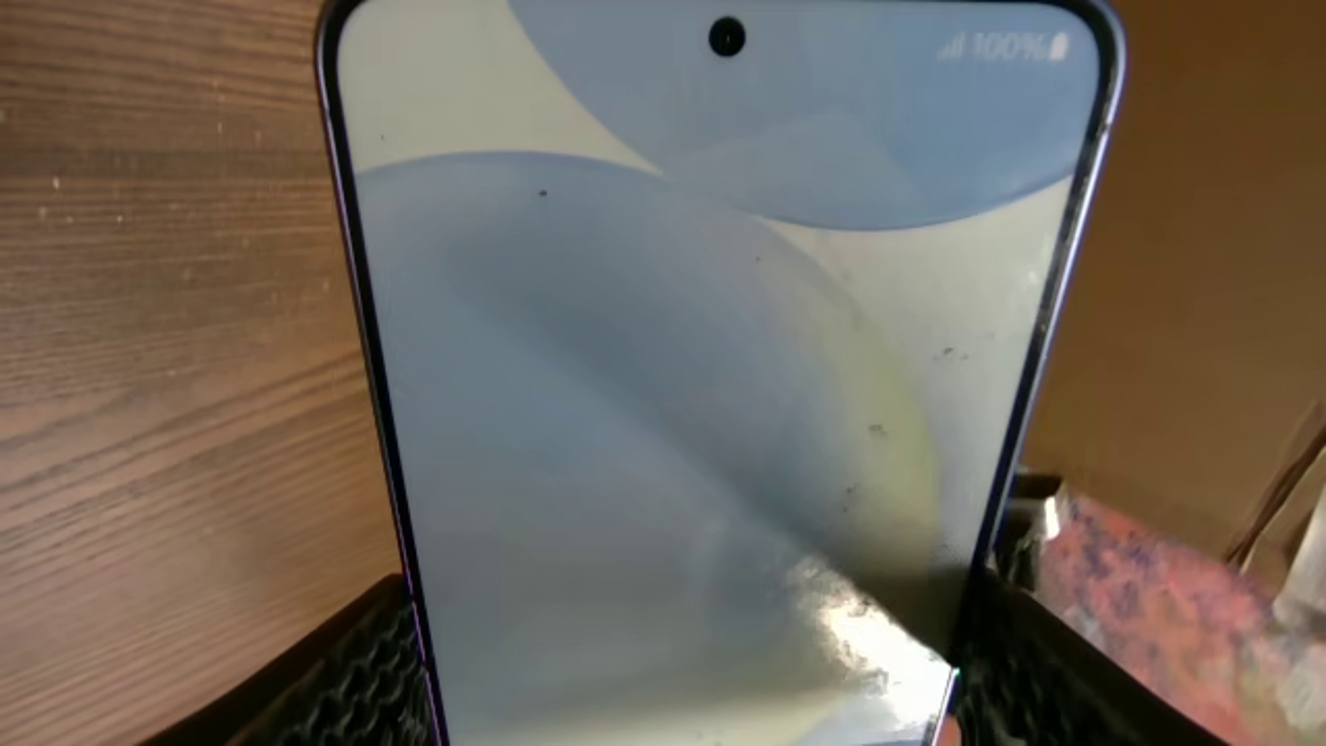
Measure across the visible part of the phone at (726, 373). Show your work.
Real size: about 7.6 cm
Edge pixels: (369, 373), (1039, 373)
Size in pixels = 1039 - 369 = 670 px
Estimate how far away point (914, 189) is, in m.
0.068
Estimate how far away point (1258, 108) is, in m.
0.681
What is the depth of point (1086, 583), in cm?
88.8
